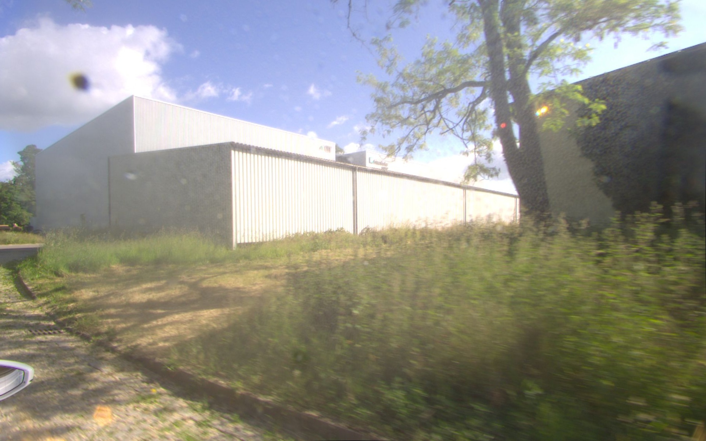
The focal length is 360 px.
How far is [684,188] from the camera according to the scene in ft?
27.3

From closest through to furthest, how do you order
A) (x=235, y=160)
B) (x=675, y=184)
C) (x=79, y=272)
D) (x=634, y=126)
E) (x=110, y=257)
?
(x=675, y=184) < (x=634, y=126) < (x=79, y=272) < (x=110, y=257) < (x=235, y=160)

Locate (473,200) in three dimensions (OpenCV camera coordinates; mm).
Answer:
(11032, -2342, 33240)

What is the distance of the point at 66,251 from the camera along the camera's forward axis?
450 inches

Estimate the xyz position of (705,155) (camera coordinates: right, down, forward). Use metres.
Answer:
(7.95, -1.57, 8.15)

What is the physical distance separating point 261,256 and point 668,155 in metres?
11.7

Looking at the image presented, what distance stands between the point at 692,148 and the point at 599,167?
1.76 meters

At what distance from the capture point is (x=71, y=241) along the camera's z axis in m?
12.4

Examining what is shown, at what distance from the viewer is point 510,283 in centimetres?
364

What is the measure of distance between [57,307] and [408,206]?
2033 cm

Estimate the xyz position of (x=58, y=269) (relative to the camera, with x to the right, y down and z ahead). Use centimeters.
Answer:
(-820, 114, 1004)

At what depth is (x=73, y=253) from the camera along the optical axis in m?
11.0

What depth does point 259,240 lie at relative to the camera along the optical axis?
1453 centimetres

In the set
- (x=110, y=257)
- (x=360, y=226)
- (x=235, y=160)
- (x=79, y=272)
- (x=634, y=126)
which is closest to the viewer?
(x=634, y=126)

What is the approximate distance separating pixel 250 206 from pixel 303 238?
2.54 m

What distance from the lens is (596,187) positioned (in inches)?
373

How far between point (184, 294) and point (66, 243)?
7.42 meters

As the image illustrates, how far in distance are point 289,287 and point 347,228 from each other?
39.7 feet

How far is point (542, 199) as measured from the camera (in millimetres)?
7767

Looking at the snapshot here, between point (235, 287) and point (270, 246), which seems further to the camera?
point (270, 246)

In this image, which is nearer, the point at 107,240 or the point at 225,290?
the point at 225,290

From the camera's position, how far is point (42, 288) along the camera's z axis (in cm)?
823

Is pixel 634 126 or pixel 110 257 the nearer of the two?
pixel 634 126
